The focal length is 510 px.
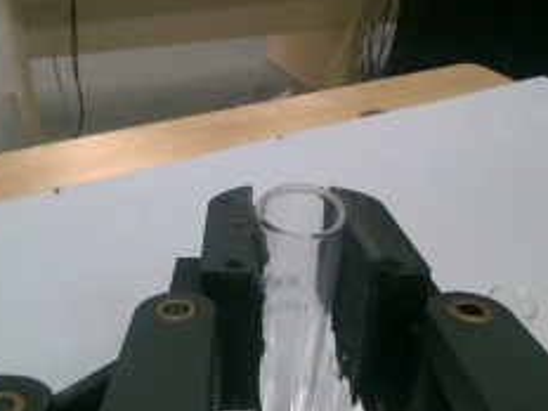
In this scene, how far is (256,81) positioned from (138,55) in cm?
57.5

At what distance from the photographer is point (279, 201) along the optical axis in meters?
0.095

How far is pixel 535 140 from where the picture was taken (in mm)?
522

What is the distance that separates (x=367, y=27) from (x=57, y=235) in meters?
1.725

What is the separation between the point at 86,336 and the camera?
0.268m

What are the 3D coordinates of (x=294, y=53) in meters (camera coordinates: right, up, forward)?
(0.083, 0.662, 2.262)

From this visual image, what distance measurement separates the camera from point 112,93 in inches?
78.09

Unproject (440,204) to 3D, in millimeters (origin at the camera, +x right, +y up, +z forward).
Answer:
(130, 1, 412)

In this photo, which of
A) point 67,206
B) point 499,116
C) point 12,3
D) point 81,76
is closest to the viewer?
point 67,206

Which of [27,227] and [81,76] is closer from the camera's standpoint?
[27,227]

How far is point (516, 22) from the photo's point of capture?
1397 millimetres

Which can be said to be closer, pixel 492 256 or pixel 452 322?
pixel 452 322

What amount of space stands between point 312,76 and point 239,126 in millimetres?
1726

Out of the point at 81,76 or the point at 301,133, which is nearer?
the point at 301,133

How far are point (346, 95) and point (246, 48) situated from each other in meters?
2.049

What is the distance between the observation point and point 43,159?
436 millimetres

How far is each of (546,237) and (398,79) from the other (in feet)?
1.085

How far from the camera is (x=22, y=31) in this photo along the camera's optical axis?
1363mm

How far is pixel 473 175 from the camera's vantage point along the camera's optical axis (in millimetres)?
454

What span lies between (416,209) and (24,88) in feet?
4.608

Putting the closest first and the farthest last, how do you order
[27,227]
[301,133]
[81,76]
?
1. [27,227]
2. [301,133]
3. [81,76]

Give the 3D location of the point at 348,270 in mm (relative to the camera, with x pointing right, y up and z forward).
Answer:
(13, -11, 90)

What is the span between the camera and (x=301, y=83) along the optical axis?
2.252 meters
